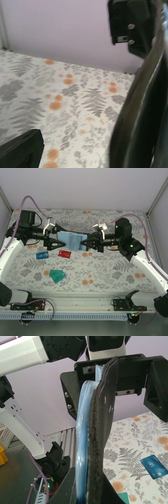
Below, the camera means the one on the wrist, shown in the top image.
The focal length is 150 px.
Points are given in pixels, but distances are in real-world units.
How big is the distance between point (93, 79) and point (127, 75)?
18.6 centimetres

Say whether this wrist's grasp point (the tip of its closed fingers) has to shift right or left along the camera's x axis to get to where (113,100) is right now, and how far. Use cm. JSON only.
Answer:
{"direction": "right", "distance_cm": 10.3}

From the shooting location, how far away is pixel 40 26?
0.784m

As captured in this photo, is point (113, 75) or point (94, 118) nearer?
point (94, 118)

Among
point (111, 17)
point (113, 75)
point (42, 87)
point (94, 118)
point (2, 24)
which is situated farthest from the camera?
point (2, 24)

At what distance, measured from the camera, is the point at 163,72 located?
6.0 centimetres

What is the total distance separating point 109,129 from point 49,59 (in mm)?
477

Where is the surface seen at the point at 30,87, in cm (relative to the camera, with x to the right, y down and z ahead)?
(-20.1, 1.4, 62.4)

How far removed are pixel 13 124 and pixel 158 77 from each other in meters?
0.509

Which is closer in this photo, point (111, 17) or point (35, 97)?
point (111, 17)

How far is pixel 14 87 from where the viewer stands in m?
0.614

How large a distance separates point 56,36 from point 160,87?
797 mm

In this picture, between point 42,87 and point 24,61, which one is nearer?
point 42,87

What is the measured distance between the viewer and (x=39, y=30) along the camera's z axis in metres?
0.799

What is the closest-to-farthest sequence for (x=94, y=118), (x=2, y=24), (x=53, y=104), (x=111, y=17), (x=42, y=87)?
(x=111, y=17) → (x=94, y=118) → (x=53, y=104) → (x=42, y=87) → (x=2, y=24)

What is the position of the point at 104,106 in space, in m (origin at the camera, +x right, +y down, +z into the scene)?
(0.079, 0.087, 0.575)

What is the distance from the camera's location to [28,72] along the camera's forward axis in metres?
0.699

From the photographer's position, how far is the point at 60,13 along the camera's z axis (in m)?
0.727

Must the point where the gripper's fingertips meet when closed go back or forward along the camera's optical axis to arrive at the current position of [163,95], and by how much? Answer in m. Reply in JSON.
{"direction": "back", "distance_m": 0.033}

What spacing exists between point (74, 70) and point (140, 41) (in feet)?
1.887

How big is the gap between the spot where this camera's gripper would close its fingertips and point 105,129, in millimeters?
422

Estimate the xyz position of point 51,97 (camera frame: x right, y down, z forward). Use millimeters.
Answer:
(-118, 51, 590)

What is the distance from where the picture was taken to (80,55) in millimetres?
839

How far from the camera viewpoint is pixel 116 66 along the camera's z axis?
2.761 ft

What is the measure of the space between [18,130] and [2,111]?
96 mm

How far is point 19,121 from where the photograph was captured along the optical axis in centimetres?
50.2

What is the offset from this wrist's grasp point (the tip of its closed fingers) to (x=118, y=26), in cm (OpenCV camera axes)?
(2.7, -11.1, 10.3)
